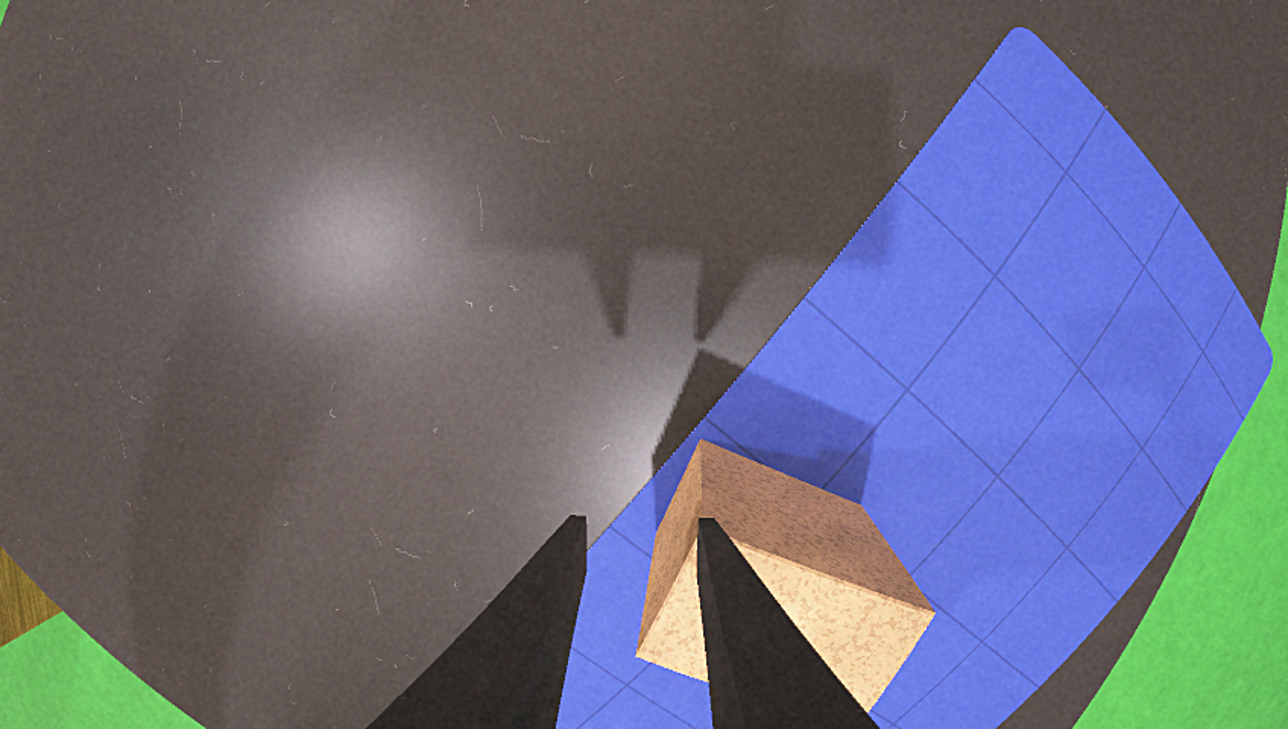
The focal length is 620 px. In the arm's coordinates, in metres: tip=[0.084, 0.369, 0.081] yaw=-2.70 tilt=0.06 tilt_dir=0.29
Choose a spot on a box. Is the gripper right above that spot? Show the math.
Box: at (796, 562)
Going straight down, the gripper lands at: (664, 430)
Offset right in the picture: about 0.036 m
Offset up in the picture: about -0.012 m
Picture right, in the arm's axes = (cos(yaw), sin(yaw)) = (cos(-2.70), sin(-2.70)) = (-0.904, -0.427)
Picture up, in the arm's axes = (-sin(yaw), cos(yaw)) = (0.427, -0.904)
Move = offset right * picture right + offset up * picture up = 0.036 * (-0.904, -0.427) + (-0.012) * (0.427, -0.904) = (-0.038, -0.005) m
Target = tip + move = (0.084, 0.369) + (-0.038, -0.005) = (0.046, 0.364) m
Length of the move = sqrt((-0.038)^2 + (-0.005)^2) = 0.038 m
Lined up (within 0.02 m)? 0.038 >= 0.02, so no
